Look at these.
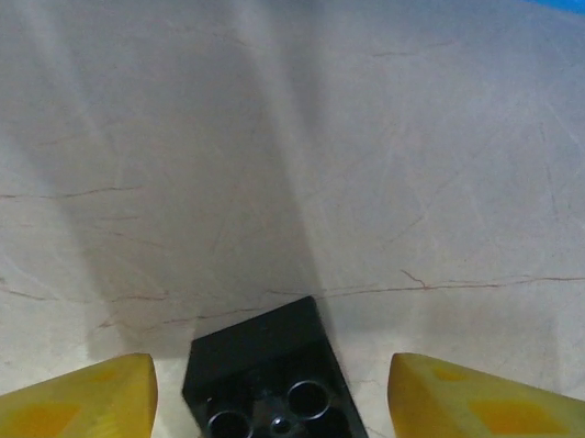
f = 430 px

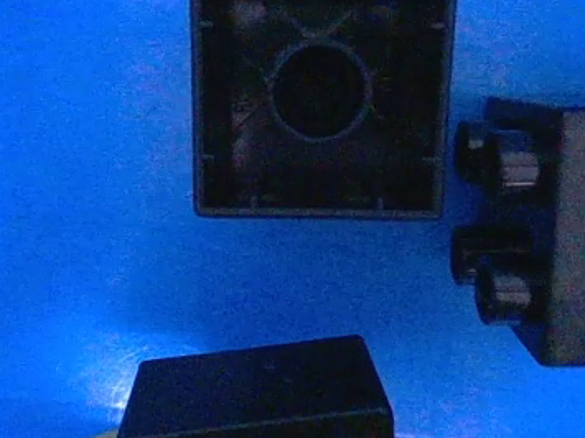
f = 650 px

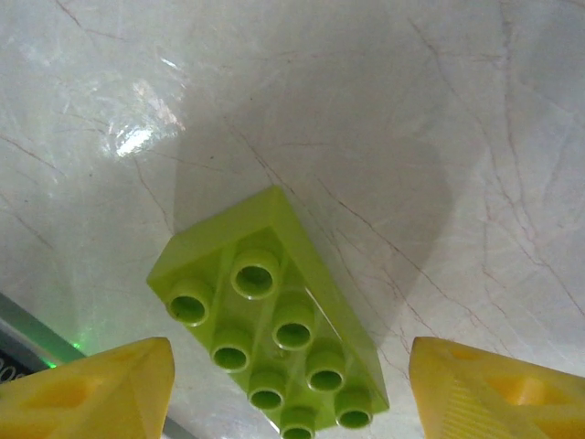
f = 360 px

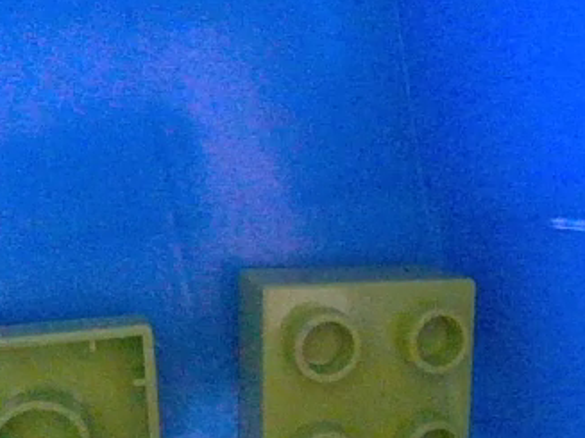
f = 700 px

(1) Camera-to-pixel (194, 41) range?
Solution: roughly 0.108 metres
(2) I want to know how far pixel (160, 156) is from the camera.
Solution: roughly 0.108 metres
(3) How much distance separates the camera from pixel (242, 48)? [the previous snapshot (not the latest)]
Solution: roughly 0.071 metres
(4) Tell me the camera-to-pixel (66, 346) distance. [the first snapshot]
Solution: roughly 0.099 metres
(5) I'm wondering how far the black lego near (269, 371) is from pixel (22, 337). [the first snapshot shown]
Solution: roughly 0.061 metres
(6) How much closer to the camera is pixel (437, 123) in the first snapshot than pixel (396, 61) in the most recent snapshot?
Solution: 0.021 metres
